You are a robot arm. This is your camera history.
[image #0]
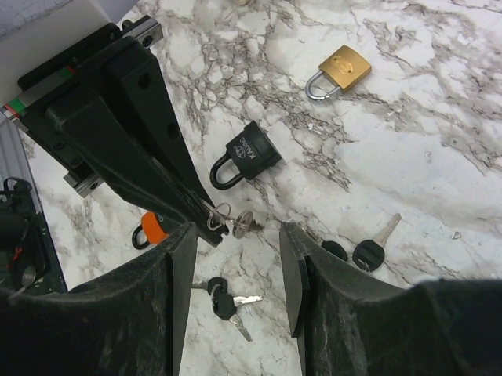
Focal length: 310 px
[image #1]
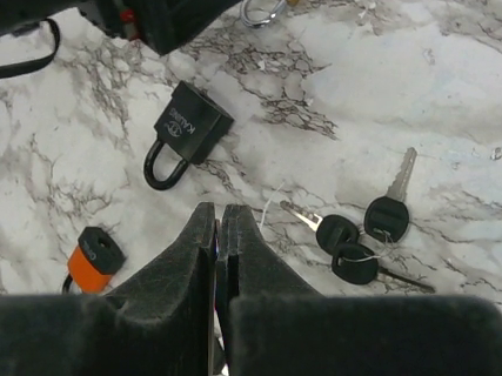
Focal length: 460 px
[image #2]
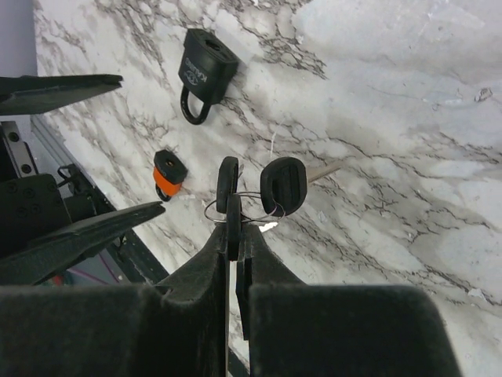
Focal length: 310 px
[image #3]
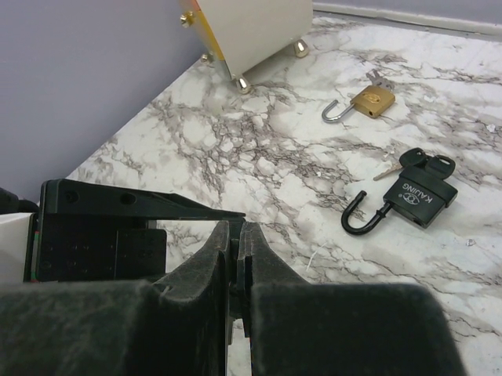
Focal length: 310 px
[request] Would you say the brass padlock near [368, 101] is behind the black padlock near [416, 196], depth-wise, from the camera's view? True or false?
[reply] True
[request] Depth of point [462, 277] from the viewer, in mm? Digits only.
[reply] 287
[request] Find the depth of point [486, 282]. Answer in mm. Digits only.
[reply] 278
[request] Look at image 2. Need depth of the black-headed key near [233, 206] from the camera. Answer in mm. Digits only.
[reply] 125
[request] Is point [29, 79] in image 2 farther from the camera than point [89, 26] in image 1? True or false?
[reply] False
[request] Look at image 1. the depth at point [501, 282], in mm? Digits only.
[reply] 267
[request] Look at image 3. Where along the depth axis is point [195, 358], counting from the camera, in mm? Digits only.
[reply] 56
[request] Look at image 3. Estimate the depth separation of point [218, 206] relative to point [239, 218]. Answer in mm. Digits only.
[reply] 232
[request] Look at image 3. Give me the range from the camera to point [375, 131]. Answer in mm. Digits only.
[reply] 417
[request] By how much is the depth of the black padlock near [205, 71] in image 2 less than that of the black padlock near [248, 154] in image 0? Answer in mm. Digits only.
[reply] 74
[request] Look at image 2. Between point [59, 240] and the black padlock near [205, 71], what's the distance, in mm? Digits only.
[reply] 191
